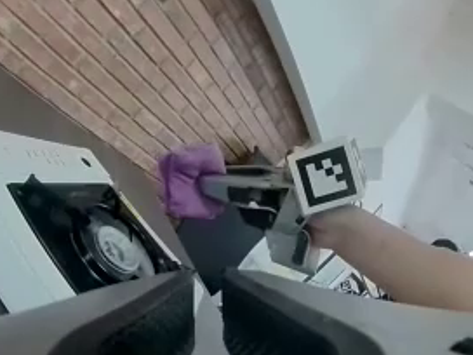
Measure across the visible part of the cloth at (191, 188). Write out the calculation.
Real size: about 9.7 cm
Edge pixels: (191, 145), (191, 218)
Apparent size = 218 - 145 = 73 px
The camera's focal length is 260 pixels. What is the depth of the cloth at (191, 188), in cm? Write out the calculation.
Depth = focal length * real size / apparent size = 260 * 9.7 / 73 = 34.5 cm
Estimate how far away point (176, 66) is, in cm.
83.0
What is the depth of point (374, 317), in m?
0.06
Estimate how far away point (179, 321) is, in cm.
9.6
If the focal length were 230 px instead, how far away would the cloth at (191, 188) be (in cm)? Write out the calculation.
Depth = focal length * real size / apparent size = 230 * 9.7 / 73 = 30.6 cm
